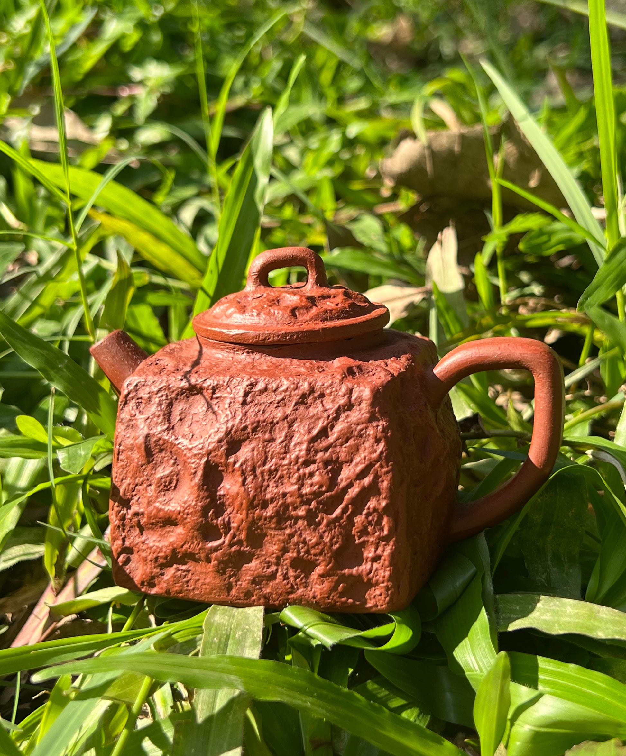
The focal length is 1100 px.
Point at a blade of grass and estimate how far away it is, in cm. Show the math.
Pixel: (237, 219)
Edges: (190, 335), (269, 108)
Span in the image = √((269 - 190)² + (335 - 108)²) = 240 px
Physical span ≈ 8.5 cm
Depth = focal length · physical span / span in the image = 1100 · 8.5 / 240 = 39.0 cm
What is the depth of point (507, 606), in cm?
28.2
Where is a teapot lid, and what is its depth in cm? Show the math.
Pixel: (289, 307)
Edges: (194, 317), (383, 305)
Span in the image = √((383 - 194)² + (317 - 305)²) = 189 px
Physical span ≈ 5.0 cm
Depth = focal length · physical span / span in the image = 1100 · 5.0 / 189 = 29.1 cm
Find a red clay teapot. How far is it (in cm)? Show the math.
Pixel: (303, 447)
Edges: (114, 474), (560, 417)
Span in the image = √((560 - 114)² + (474 - 417)²) = 450 px
Physical span ≈ 11.6 cm
Depth = focal length · physical span / span in the image = 1100 · 11.6 / 450 = 28.4 cm
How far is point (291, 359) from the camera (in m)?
0.283
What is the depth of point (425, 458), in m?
0.285
